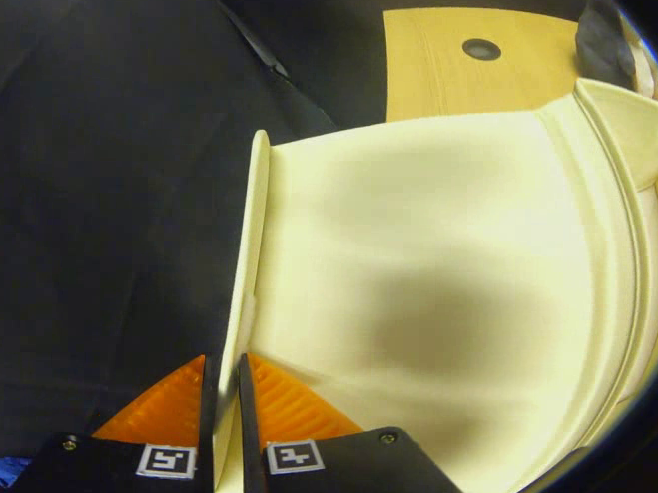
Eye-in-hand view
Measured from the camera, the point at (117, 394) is 49.2 centimetres away.
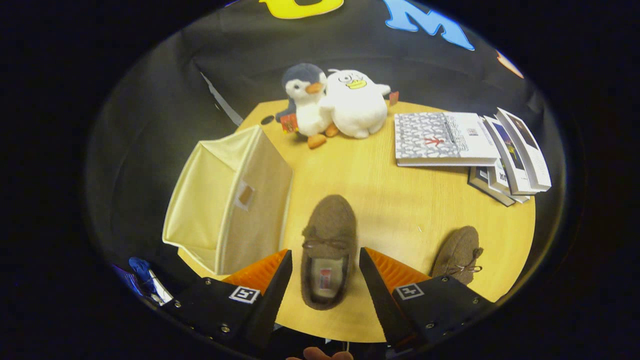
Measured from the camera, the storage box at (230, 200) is 18.3 centimetres away.
